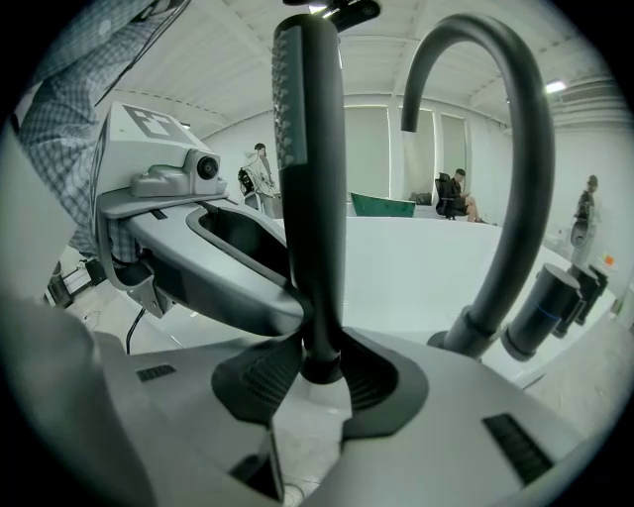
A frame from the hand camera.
Judging by eye, point x=385, y=160 is two hundred eighty-one centimetres from the camera.
The distance from point x=427, y=277 to point x=235, y=178 is four hundred eighty centimetres.
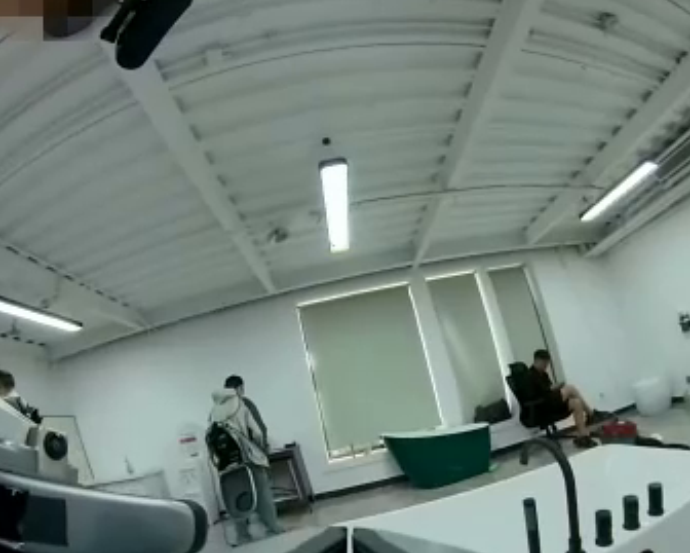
Judging by eye, point x=573, y=243 is four hundred sixty-one centimetres from the camera.
The distance from point x=107, y=253 to the green tub located at x=444, y=453 is four hundred eighteen centimetres.
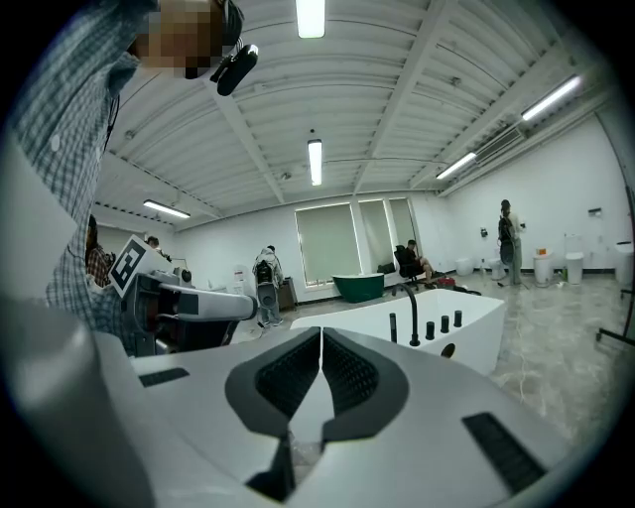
Judging by eye, the green tub located at x=359, y=286 is three hundred forty-four centimetres from the camera.
The distance from the green tub located at x=359, y=286 to point x=235, y=190 is three hundred seventy-five centimetres.
